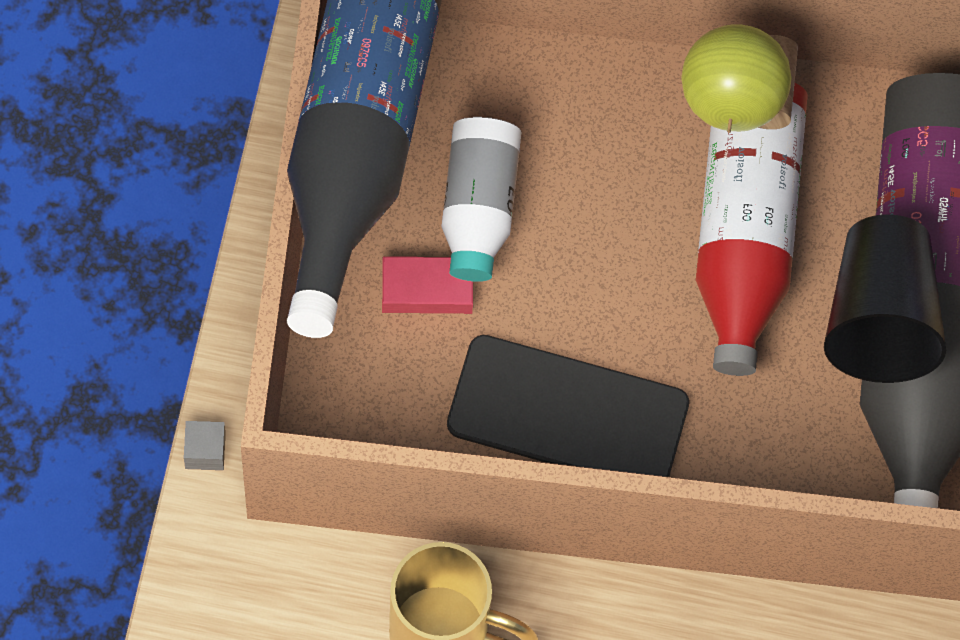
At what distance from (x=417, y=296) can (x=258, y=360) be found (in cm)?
20.3

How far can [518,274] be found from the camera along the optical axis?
2.914m

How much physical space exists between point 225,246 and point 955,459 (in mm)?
534

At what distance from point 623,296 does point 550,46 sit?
196 millimetres

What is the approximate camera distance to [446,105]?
295.4 centimetres

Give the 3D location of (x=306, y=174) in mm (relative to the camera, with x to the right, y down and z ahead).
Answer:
(-114, -95, 2706)

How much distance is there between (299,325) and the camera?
267.4cm

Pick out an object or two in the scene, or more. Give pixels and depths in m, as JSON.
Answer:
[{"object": "cube", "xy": [204, 445], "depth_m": 2.842}]

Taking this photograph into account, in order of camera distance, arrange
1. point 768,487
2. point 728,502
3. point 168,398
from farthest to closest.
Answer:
point 168,398, point 768,487, point 728,502

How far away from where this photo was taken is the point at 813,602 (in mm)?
2846

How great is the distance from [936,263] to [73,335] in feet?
4.126

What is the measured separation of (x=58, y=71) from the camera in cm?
396.4

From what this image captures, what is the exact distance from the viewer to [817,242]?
9.606 ft

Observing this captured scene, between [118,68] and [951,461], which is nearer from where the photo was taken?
[951,461]

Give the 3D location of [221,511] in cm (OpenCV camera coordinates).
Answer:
(-17.9, 13.2, 285.5)

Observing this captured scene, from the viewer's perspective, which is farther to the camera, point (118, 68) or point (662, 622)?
point (118, 68)

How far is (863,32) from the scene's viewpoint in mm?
2915

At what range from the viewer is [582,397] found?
287.7cm
